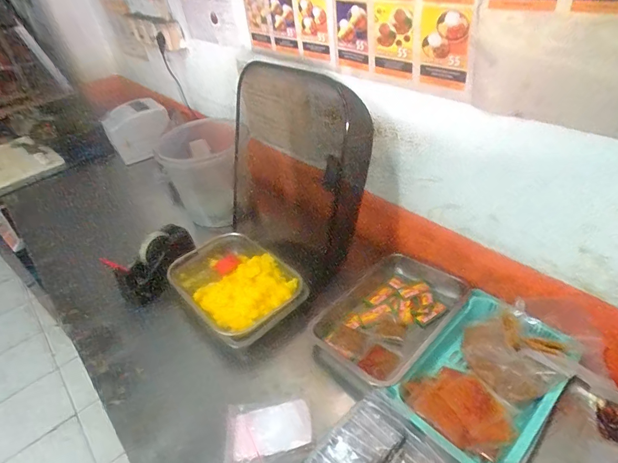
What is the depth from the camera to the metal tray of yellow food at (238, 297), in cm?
86.0
